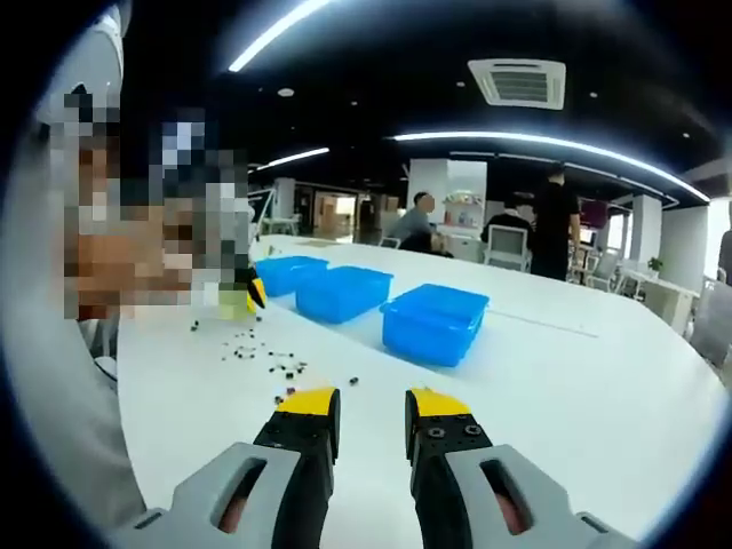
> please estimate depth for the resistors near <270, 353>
269 mm
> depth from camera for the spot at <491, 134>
2993 mm
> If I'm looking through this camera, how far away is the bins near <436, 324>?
268 mm
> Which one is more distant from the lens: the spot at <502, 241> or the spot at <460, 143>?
the spot at <460, 143>
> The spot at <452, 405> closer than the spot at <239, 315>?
yep
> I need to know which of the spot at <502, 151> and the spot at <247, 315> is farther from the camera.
the spot at <502, 151>
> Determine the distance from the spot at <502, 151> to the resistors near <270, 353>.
5179 mm
